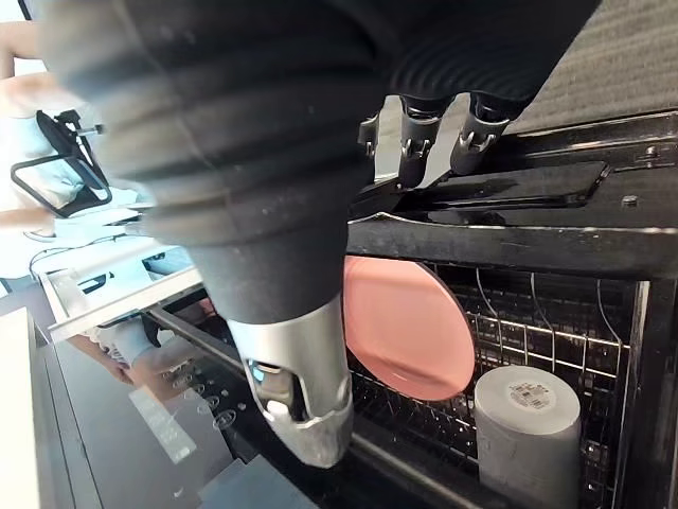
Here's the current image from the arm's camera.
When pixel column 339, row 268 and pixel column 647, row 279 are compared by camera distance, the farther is pixel column 647, row 279.
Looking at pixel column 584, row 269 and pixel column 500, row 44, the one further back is pixel column 584, row 269.
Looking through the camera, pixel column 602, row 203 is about 11 cm away.
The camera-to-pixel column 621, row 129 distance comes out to 13 cm.
